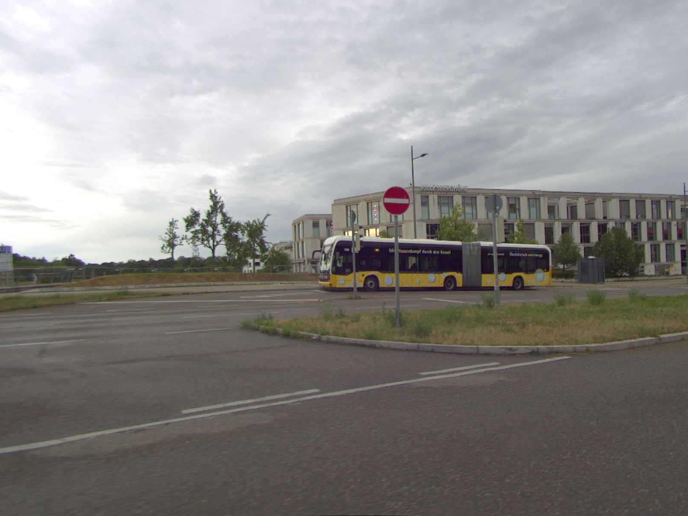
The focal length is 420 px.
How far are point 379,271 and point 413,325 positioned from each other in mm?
18980

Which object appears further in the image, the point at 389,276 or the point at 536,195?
the point at 536,195

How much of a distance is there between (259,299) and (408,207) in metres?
11.9

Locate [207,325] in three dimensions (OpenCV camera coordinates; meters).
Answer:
(-3.37, 1.61, 10.66)

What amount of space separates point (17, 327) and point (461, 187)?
59.8 metres

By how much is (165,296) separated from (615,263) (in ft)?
183

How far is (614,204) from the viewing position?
74.2 metres

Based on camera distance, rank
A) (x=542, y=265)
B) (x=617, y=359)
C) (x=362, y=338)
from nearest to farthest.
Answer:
(x=617, y=359), (x=362, y=338), (x=542, y=265)

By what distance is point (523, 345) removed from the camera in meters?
7.02

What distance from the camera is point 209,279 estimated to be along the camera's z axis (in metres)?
32.0

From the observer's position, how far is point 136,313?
1368cm

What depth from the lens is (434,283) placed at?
28253 mm

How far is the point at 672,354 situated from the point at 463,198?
197ft

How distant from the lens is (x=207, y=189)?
36153mm

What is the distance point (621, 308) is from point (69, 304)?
65.6 feet

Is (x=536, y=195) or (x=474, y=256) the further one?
(x=536, y=195)

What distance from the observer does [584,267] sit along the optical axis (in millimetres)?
45255

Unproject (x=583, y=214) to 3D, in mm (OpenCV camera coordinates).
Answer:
(41529, -7229, 71766)

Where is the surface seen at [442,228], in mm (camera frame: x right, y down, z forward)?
(8181, -2320, 34822)

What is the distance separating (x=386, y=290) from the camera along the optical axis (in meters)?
25.1

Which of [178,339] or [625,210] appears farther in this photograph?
[625,210]

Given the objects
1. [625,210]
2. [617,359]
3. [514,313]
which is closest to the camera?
[617,359]

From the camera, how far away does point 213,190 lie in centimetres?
3646
